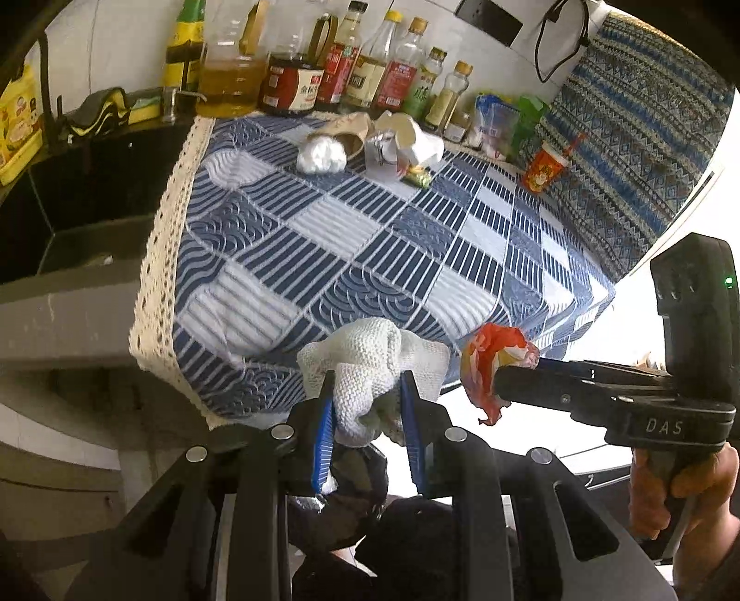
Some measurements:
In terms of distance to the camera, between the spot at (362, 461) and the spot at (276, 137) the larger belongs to the spot at (362, 461).
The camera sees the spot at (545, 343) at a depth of 61.8 cm.
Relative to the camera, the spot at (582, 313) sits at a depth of 50.2 cm.
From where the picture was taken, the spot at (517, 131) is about 60.2 cm away.
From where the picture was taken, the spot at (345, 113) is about 46.5 cm away.
